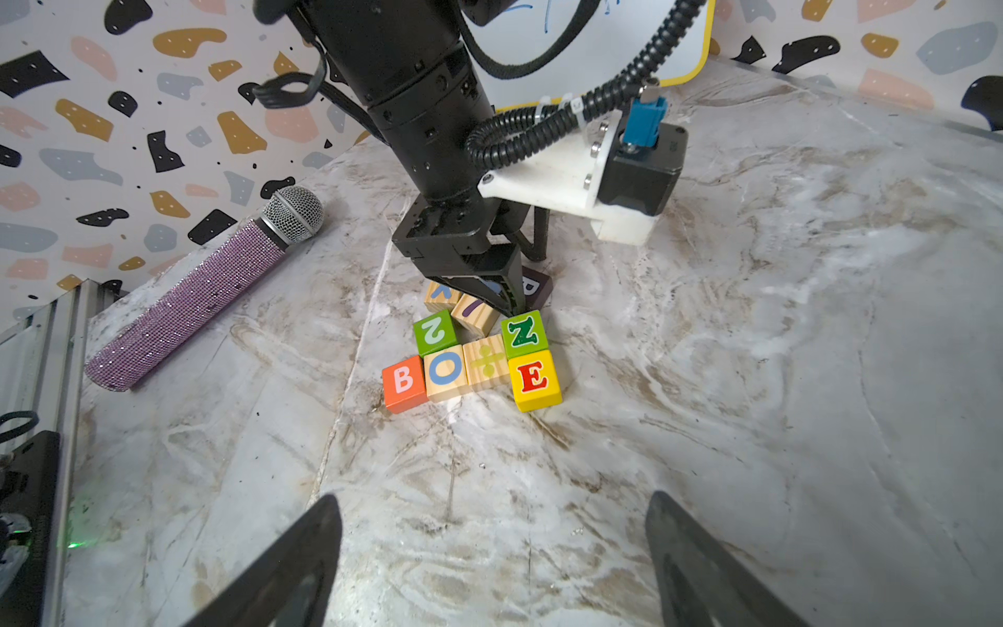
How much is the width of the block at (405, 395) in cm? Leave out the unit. 3.0
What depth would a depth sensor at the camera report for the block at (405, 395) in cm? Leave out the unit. 24.0
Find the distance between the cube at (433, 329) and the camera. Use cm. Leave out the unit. 26.1
